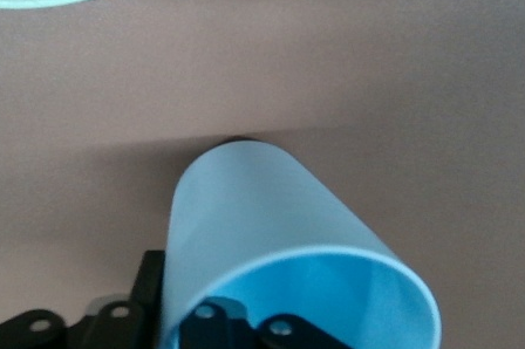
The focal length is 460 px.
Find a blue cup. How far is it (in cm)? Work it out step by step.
Location: (261, 238)
Opposite edges: (164, 272), (400, 260)
Size in the image = sqrt((400 - 164)^2 + (272 - 260)^2) = 236 px
Physical size: about 6.6 cm
Distance from the camera = focal length * physical size / size in the image = 460 * 6.6 / 236 = 12.9 cm
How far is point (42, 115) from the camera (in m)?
0.189
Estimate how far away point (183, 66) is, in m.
0.178
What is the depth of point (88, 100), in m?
0.185
